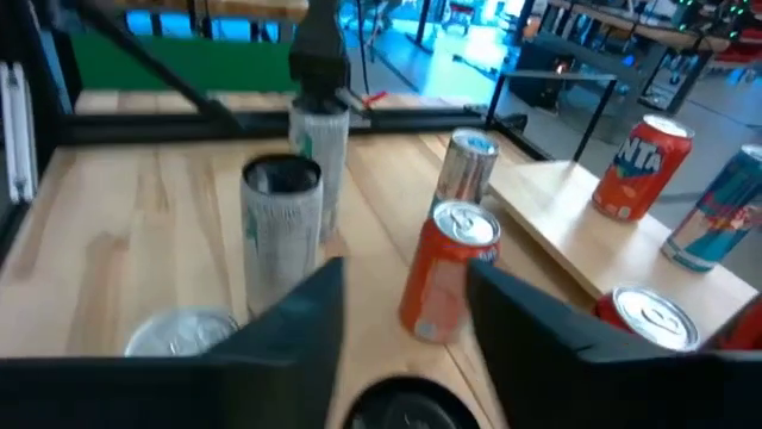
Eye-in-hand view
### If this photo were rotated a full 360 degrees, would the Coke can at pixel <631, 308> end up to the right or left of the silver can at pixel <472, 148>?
right

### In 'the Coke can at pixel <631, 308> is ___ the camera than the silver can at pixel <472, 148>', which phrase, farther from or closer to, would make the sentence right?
closer to

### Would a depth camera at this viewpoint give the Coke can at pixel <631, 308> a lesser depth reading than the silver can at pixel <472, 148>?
yes

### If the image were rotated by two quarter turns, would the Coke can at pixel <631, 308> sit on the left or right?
left

